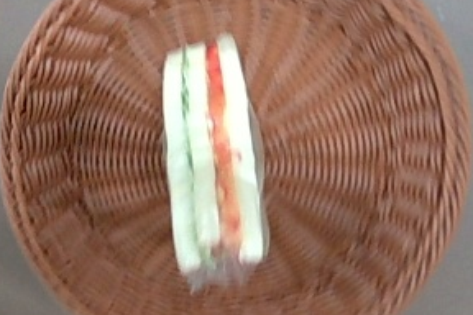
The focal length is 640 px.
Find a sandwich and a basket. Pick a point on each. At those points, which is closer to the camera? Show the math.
Sandwich: pixel (211, 159), depth ≈ 35.4 cm
Basket: pixel (357, 59), depth ≈ 41.2 cm
Depths: 35.4 < 41.2
Closer: sandwich
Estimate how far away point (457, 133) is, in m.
0.38
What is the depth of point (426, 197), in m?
0.40
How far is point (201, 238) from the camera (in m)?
0.33
